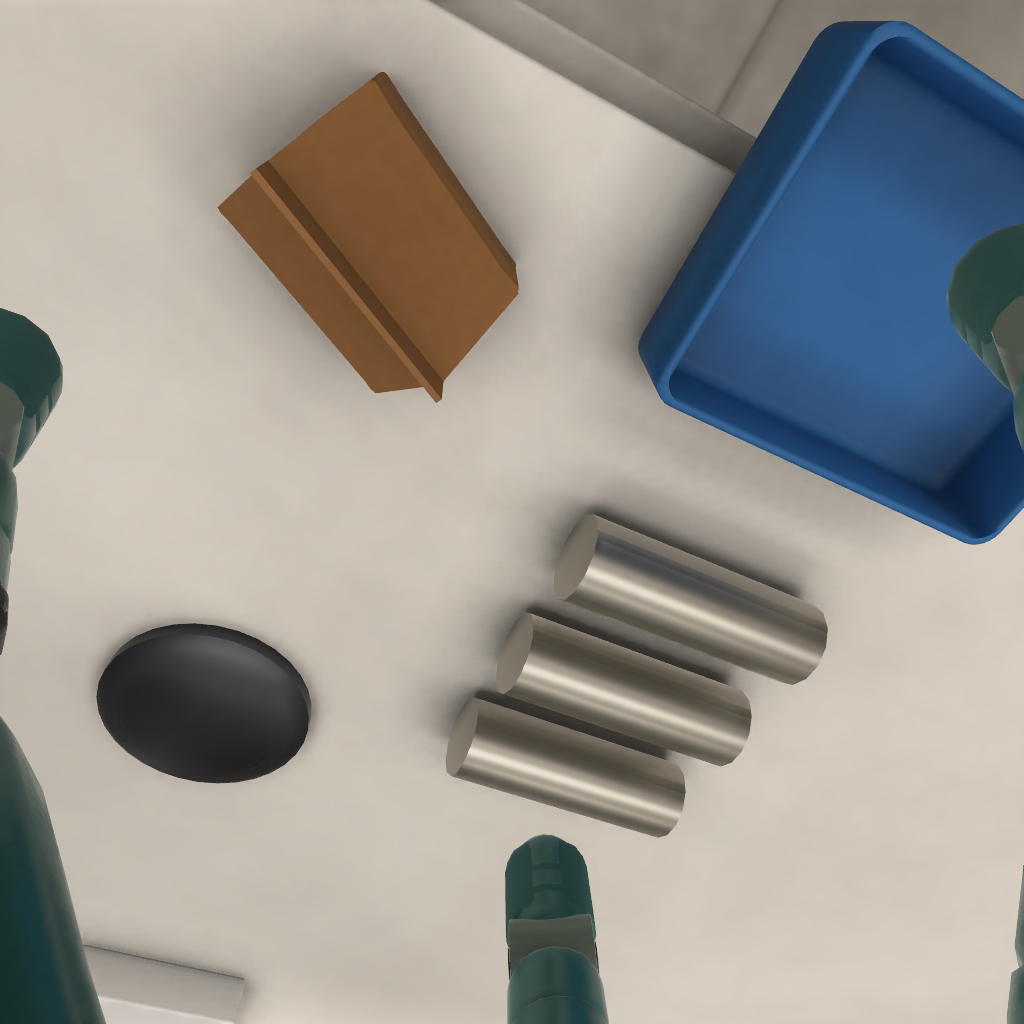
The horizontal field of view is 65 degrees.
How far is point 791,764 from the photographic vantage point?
452mm

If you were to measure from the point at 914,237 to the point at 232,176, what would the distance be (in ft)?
0.82

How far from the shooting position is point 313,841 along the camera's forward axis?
1.548 feet

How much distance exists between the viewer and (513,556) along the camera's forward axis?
371 mm

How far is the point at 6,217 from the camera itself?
28.6 cm

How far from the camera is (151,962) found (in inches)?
20.66

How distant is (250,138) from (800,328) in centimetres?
21.5

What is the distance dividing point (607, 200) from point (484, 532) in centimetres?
15.0

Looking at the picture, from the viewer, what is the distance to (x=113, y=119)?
0.27 meters

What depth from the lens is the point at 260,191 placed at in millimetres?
227

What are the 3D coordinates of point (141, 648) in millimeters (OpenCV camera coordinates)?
(-175, 65, 379)

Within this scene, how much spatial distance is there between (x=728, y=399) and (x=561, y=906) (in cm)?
21.5

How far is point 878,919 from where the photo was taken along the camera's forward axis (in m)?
0.54

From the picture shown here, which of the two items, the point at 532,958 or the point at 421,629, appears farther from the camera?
the point at 421,629

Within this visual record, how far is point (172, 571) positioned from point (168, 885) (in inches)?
9.44

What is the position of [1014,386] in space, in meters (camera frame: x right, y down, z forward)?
(0.060, -0.015, 0.095)

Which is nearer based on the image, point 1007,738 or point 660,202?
point 660,202

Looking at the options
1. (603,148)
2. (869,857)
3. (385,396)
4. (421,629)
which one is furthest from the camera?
(869,857)

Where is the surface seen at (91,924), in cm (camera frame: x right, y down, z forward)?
(-26.6, 26.1, 50.6)

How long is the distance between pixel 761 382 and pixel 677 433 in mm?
40

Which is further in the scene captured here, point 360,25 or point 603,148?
point 603,148

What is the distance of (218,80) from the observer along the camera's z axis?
26.7cm

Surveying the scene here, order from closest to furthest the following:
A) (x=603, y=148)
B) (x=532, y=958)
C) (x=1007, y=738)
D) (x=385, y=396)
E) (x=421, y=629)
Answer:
(x=532, y=958) < (x=603, y=148) < (x=385, y=396) < (x=421, y=629) < (x=1007, y=738)
